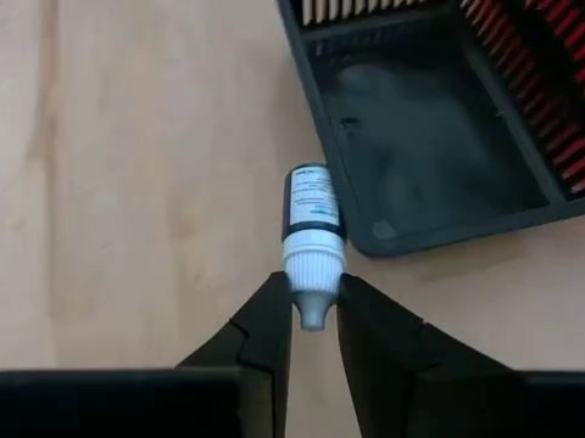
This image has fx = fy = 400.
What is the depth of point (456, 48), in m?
0.205
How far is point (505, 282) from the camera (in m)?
0.155
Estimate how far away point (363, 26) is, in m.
0.208
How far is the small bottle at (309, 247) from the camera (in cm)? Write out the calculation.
Real size: about 1.7 cm
Opposite edges: (283, 247), (343, 247)
Size in pixels = 343 - 283 = 60 px
Distance = focal length * real size / size in pixels = 400 * 1.7 / 60 = 11.3 cm
